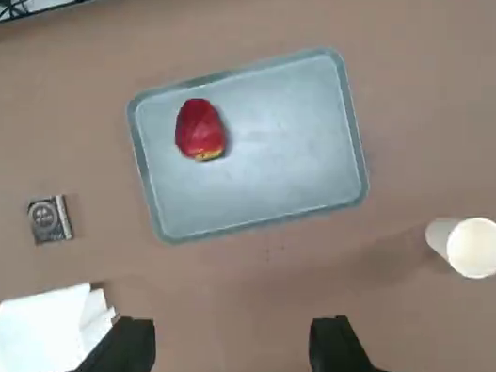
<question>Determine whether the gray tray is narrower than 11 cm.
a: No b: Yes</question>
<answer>a: No</answer>
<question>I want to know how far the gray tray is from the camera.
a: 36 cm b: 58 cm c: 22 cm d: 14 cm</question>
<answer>b: 58 cm</answer>
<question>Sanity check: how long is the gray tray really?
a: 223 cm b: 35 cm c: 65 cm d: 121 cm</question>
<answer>b: 35 cm</answer>
